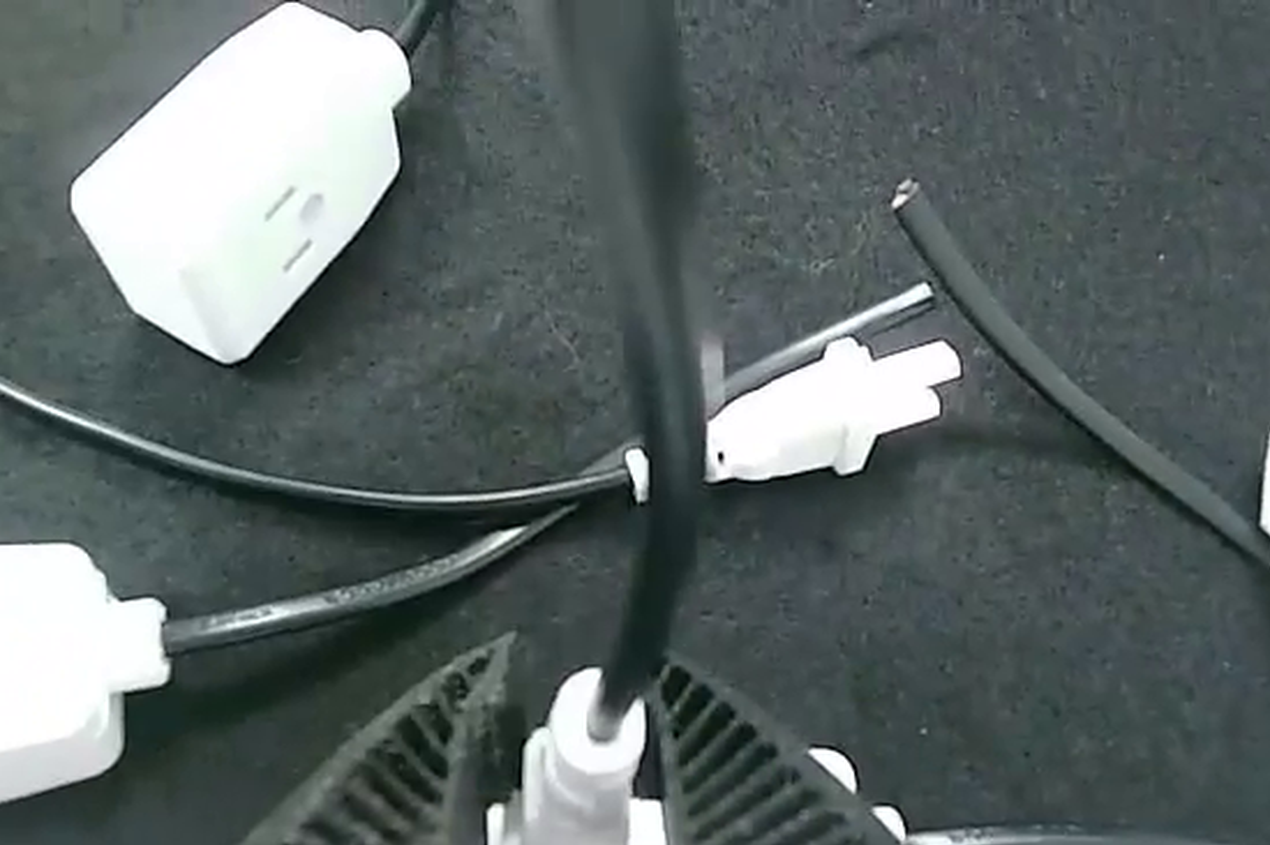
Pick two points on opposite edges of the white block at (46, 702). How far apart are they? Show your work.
True span ≈ 3.1 cm
Edges: (46, 543), (46, 788)
Span in pixels = 788 − 543 = 245 px
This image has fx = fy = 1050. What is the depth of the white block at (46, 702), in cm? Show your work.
Depth = focal length × true span / span in pixels = 1050 × 3.1 / 245 = 13.3 cm
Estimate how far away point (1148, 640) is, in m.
0.170
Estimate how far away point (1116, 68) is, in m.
0.208
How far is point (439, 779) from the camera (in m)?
0.103
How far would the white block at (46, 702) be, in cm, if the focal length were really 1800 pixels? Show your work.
Depth = focal length × true span / span in pixels = 1800 × 3.1 / 245 = 22.8 cm
